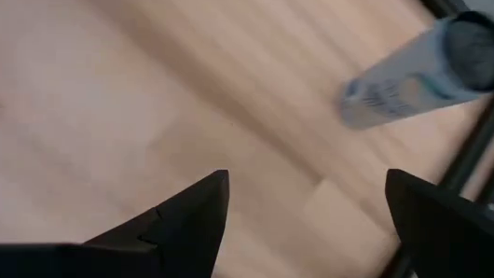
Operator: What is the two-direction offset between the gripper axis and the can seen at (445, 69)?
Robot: right 9.2 cm and up 2.4 cm
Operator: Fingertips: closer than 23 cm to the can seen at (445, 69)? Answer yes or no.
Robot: yes
